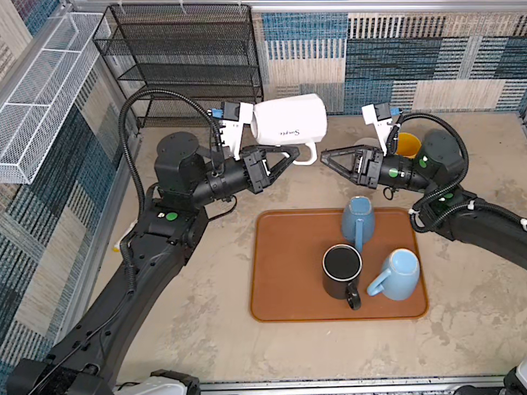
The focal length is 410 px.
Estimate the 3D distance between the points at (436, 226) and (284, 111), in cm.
31.1
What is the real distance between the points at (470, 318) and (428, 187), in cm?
37.8
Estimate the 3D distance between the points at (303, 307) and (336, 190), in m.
0.318
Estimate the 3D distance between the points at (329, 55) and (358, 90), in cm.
15.1
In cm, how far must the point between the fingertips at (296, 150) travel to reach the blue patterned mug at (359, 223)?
29.2
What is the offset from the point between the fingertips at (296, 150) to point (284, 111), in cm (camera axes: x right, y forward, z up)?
-1.8, -2.6, 6.4
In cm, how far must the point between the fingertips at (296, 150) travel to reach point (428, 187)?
22.7
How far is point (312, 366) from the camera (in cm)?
80.5
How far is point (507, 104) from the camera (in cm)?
125.6
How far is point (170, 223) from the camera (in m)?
0.566
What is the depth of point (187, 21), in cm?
102.0
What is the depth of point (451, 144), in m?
0.644
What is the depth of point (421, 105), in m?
1.263
